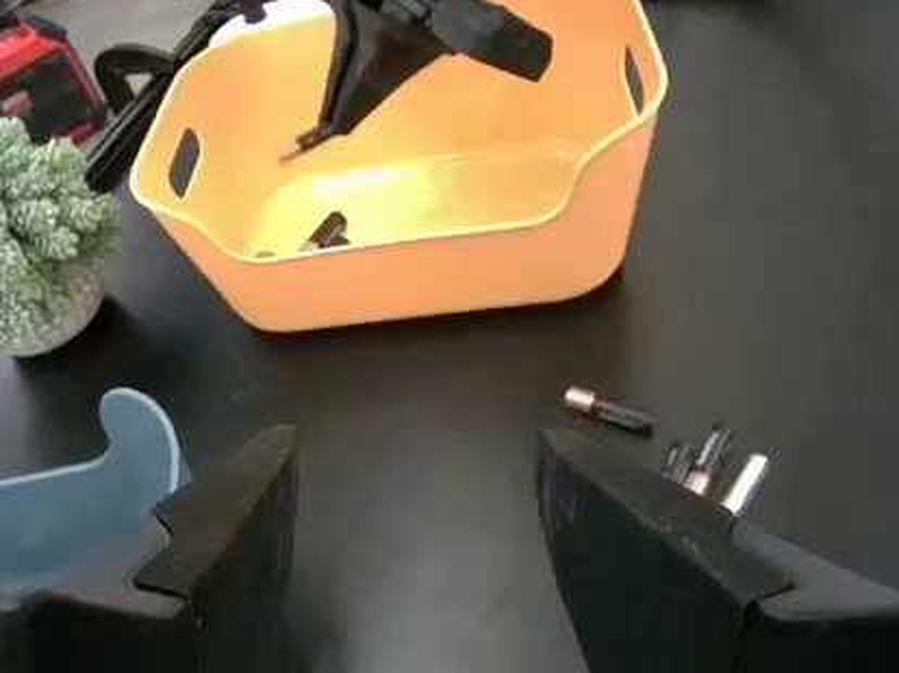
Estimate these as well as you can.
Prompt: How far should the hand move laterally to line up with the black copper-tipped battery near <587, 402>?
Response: Right: 110 mm.

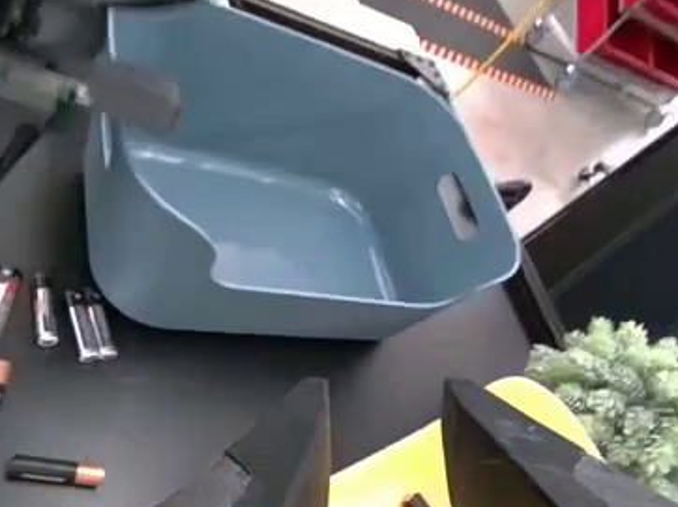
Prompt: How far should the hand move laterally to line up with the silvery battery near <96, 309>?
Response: Left: 142 mm.

